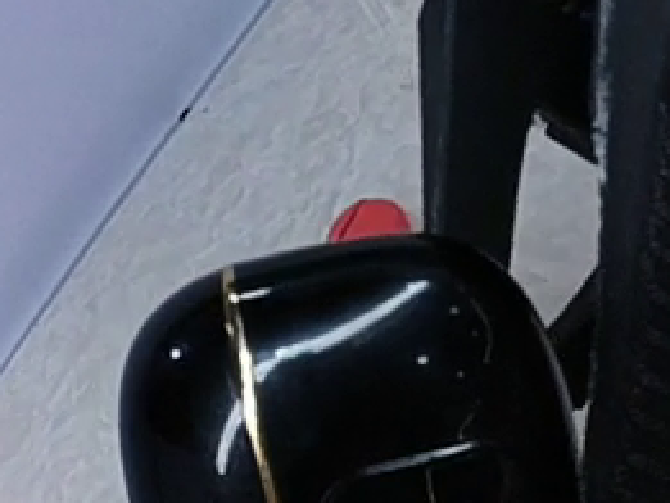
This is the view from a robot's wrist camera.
### Determine the distance from the point at <116, 1> to the point at <352, 101>. (in meters)
0.251 meters

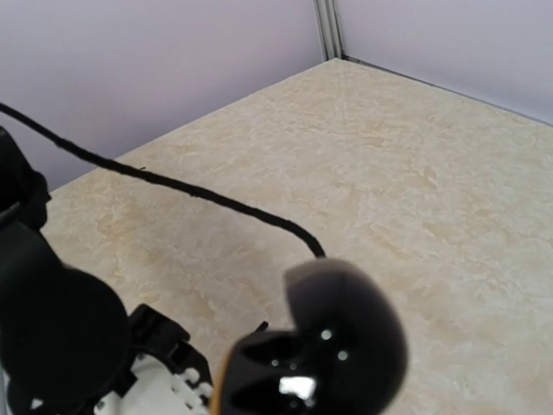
### Determine the distance from the point at <498, 380> to the point at <208, 96>. (in meters)
0.733 meters

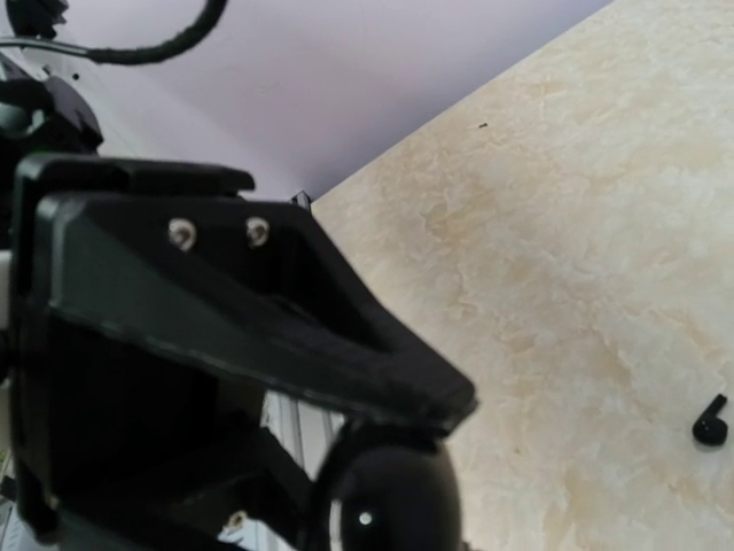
### Determine the distance from the point at <577, 177> to the point at <132, 496>. (in meters)
0.439 meters

